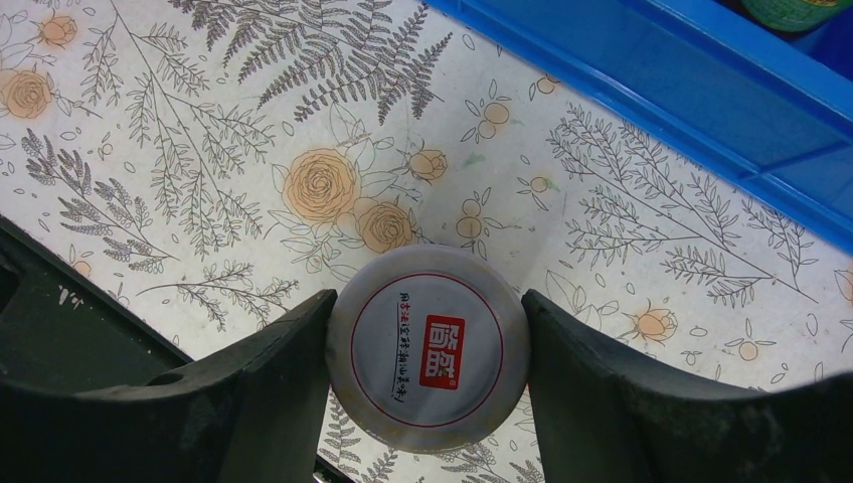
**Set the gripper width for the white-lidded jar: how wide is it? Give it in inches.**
About 2.3 in across.

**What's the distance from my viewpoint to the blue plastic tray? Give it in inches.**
That's 6.6 in.

